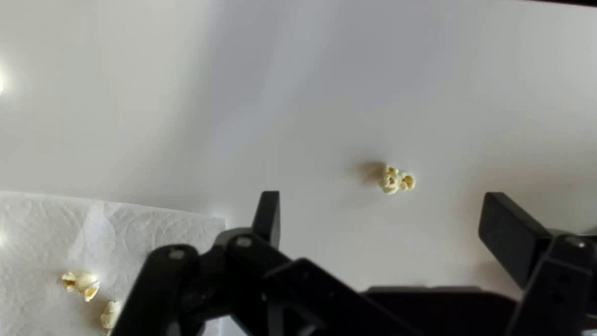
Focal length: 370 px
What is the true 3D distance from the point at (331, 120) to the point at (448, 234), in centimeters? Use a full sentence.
Going straight from the point at (331, 120) to the point at (448, 234) covers 12.3 cm.
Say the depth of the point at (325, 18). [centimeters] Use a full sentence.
From where the picture was taken, the point at (325, 18) is about 21.1 cm away.
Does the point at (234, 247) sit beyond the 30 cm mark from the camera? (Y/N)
N
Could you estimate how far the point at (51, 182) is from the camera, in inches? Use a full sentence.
The point at (51, 182) has a depth from the camera of 9.6 in.
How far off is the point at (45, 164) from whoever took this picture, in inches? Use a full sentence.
The estimated depth of the point at (45, 164) from the camera is 9.4 in.
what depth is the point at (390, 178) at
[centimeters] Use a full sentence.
The point at (390, 178) is at a depth of 24.0 cm.
